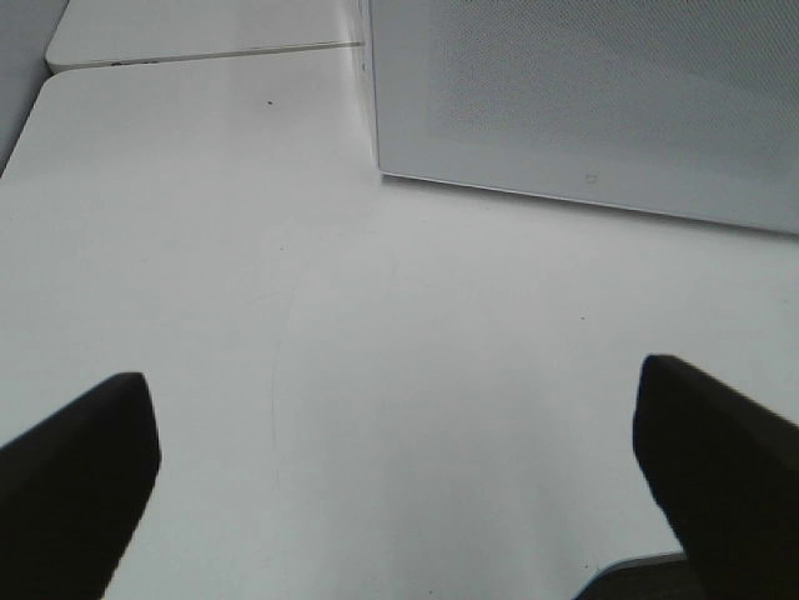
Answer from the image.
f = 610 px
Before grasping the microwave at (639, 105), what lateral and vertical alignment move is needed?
The offset is 16.6 centimeters right and 3.0 centimeters up.
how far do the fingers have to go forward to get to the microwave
The microwave is 32.0 centimeters ahead.
